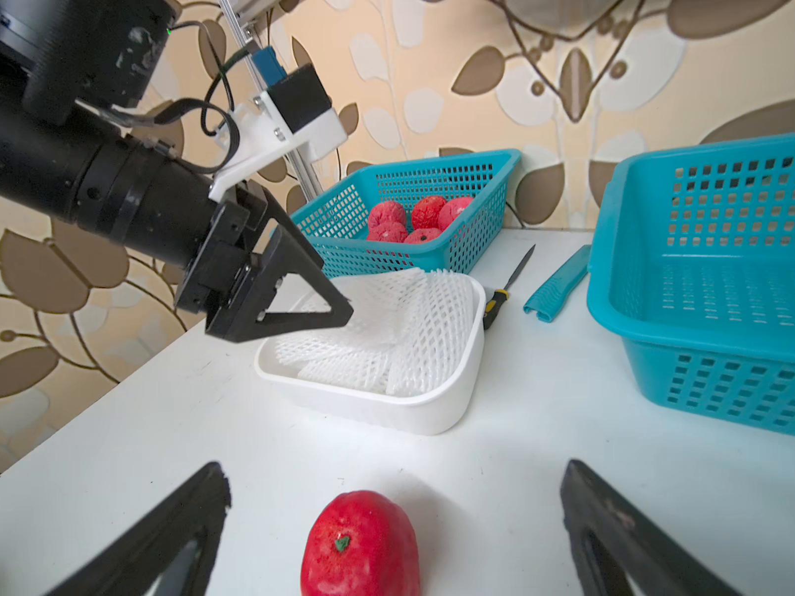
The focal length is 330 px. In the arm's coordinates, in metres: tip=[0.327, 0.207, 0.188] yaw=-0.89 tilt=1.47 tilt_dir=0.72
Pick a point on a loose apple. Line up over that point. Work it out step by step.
Loose apple: pixel (361, 542)
Going straight down, the gripper lands: below the image
Error right in the image ≈ -0.056 m
Error up in the image ≈ 0.039 m
Image right, in the arm's axes = (cos(yaw), sin(yaw)) = (cos(-0.89), sin(-0.89)) = (0.629, -0.777)
Image up, in the arm's axes = (-sin(yaw), cos(yaw)) = (0.777, 0.629)
Move = error right × image right + error up × image up = -0.056 × (0.629, -0.777) + 0.039 × (0.777, 0.629) = (-0.005, 0.068) m
Goal = tip + move = (0.327, 0.207) + (-0.005, 0.068) = (0.322, 0.275) m
Distance to move = √((-0.005)² + 0.068²) = 0.068 m
Lined up to begin with (within 0.02 m)? 0.068 ≥ 0.02, so no
